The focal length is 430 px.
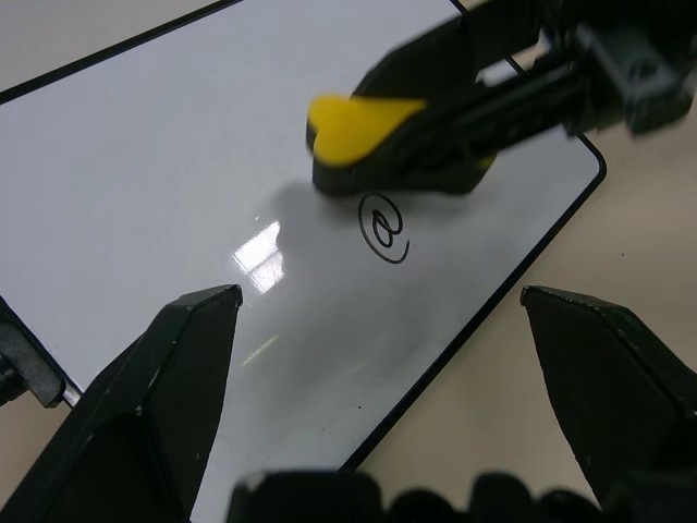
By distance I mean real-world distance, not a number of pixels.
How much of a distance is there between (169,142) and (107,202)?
3.6cm

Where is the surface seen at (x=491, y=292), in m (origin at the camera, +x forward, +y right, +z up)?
(0.199, 0.066, -0.013)

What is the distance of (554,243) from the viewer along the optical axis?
0.220m

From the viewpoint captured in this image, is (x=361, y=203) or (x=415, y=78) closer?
(x=415, y=78)

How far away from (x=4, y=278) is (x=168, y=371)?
12.3cm

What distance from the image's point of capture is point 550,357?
93mm

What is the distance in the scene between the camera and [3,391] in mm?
133

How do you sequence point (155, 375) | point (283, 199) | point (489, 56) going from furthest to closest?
point (283, 199) → point (489, 56) → point (155, 375)

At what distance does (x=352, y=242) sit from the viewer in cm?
18.8

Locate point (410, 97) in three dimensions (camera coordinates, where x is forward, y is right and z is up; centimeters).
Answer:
(16.0, 2.3, 6.3)

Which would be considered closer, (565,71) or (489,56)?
(565,71)

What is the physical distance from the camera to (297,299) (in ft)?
0.568

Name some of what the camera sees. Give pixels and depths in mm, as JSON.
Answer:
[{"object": "swirl", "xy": [384, 231], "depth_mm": 194}]

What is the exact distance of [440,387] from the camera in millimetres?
177

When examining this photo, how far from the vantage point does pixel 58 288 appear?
0.490 ft

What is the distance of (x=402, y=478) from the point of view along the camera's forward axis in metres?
0.160

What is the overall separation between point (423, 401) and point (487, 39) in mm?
138

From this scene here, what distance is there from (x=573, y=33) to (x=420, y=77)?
0.052 meters
